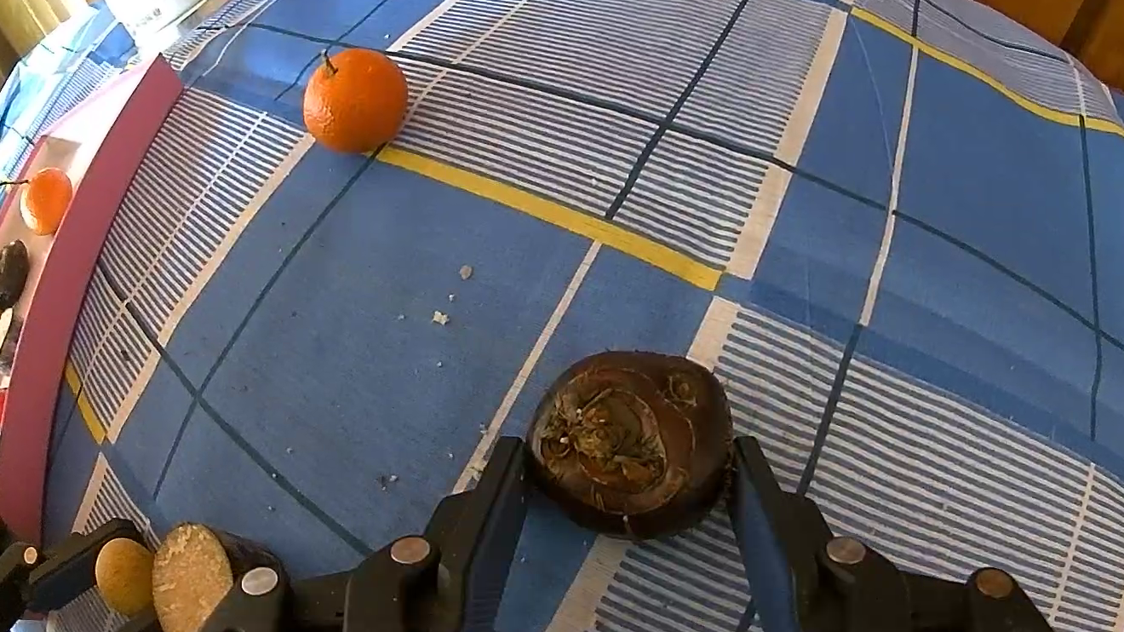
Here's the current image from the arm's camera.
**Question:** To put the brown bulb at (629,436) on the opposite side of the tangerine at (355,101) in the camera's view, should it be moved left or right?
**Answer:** Left

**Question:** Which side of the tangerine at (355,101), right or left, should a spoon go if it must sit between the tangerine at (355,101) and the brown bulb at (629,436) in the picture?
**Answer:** Right

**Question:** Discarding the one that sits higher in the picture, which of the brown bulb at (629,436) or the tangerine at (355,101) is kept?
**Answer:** The brown bulb

